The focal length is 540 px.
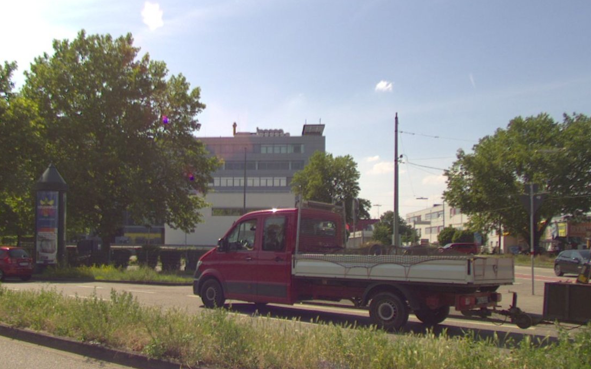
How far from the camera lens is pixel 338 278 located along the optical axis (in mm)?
10306

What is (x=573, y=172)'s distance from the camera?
82.5 meters

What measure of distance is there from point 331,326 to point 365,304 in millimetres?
1985

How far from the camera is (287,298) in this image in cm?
1107

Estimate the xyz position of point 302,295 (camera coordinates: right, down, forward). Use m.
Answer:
(0.14, 2.16, 10.83)

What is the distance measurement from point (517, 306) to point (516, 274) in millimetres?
474

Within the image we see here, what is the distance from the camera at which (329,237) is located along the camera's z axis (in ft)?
35.1

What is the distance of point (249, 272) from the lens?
11.7 m

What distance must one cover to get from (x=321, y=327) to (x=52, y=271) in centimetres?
1718

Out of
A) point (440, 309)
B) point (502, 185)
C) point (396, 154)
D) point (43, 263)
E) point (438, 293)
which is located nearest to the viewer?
point (440, 309)

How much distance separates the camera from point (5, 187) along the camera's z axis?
28.9 metres

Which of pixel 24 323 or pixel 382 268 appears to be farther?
pixel 382 268

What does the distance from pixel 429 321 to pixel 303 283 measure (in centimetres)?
261

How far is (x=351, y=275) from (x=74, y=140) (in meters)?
28.1

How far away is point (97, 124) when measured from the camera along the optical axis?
3298cm

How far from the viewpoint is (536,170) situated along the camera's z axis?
8265 centimetres

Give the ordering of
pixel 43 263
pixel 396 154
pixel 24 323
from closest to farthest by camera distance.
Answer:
pixel 24 323 → pixel 43 263 → pixel 396 154

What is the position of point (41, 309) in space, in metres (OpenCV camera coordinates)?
(-4.19, 2.01, 8.33)

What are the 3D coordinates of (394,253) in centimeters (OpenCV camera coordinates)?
(174, 120, 995)

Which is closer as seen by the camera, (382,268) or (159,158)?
(382,268)

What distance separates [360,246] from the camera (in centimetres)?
1174

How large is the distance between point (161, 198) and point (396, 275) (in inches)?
1042

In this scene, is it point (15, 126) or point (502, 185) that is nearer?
point (15, 126)
